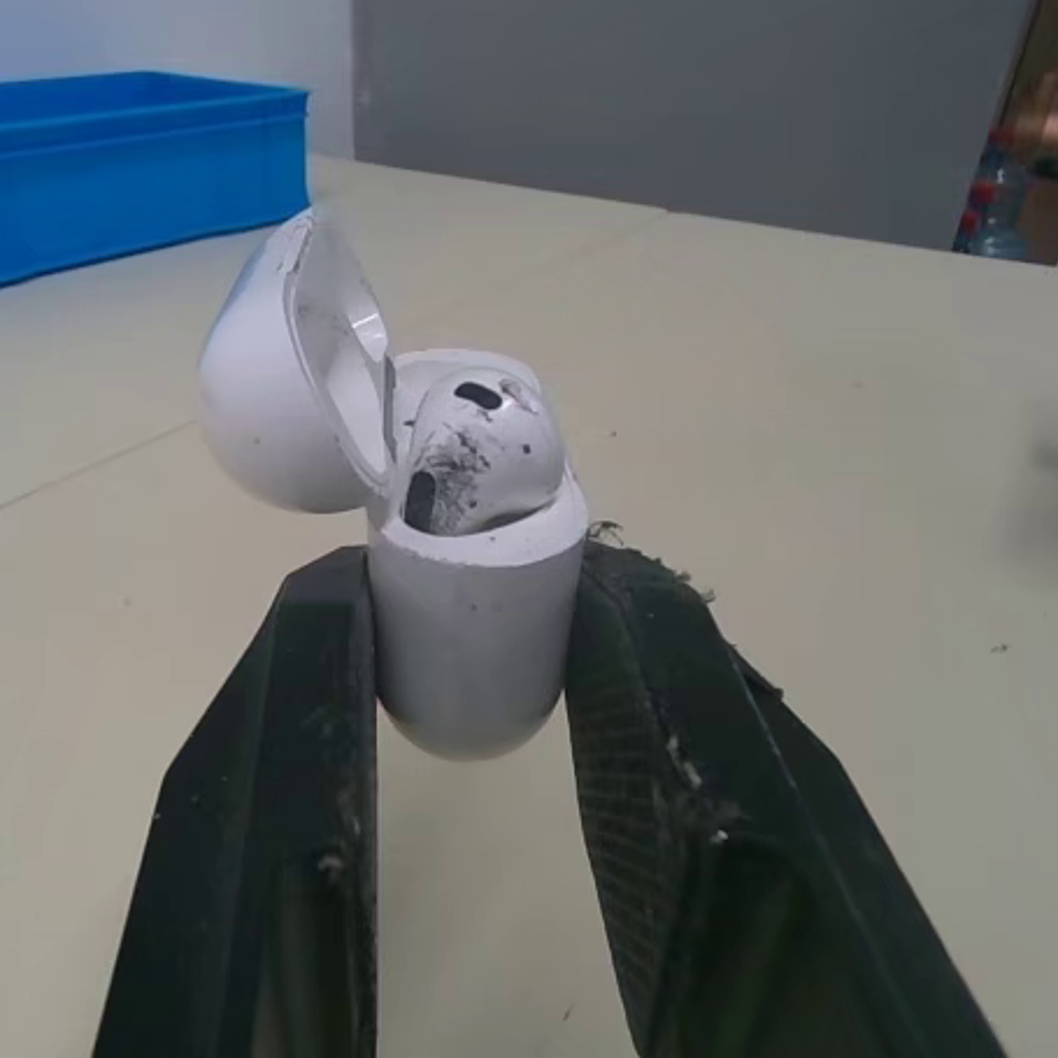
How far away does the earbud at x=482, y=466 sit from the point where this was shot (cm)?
roughly 7.6cm
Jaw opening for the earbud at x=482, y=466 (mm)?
roughly 13mm
